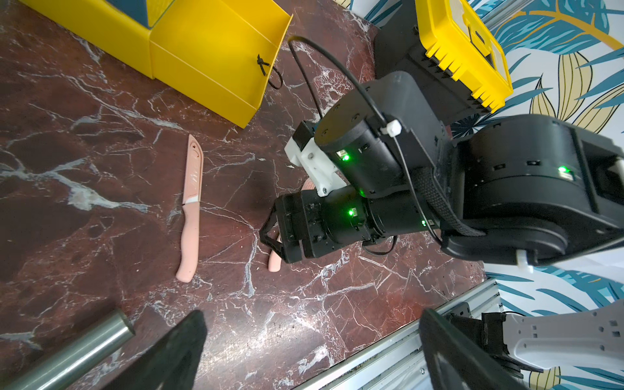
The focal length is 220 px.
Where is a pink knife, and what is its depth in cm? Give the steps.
Location: (189, 244)
Edge pixels: (185, 282), (197, 142)
Apparent span = sqrt((197 - 185)^2 + (282 - 142)^2) = 141 px
True span ≈ 16.3 cm
Distance = focal length * true span / apparent span = 220 * 16.3 / 141 = 25.4 cm
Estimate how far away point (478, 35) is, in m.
0.508
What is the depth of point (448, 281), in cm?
55.3
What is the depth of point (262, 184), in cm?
33.3
